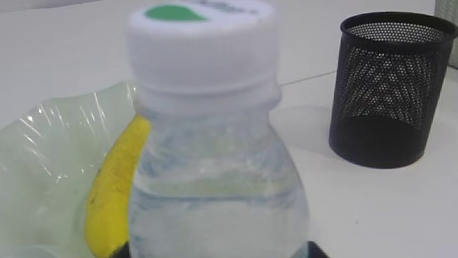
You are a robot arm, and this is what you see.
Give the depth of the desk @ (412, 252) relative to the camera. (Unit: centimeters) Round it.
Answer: 26cm.
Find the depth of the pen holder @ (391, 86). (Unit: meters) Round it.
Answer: 0.30m.
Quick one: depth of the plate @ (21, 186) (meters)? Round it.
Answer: 0.30m.
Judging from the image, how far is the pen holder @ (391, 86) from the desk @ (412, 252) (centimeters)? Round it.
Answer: 12cm.
